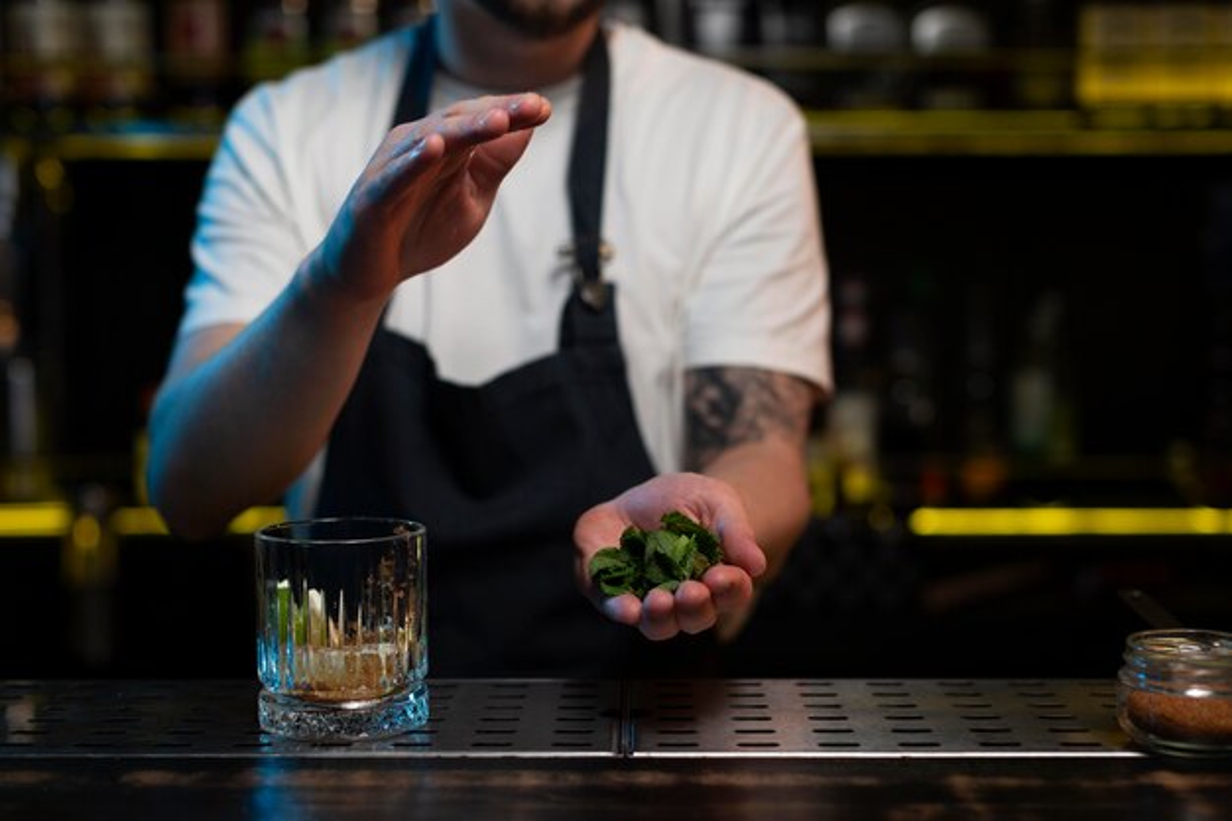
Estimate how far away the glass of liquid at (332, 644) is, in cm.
122.5
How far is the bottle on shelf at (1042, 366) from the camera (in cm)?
326.0
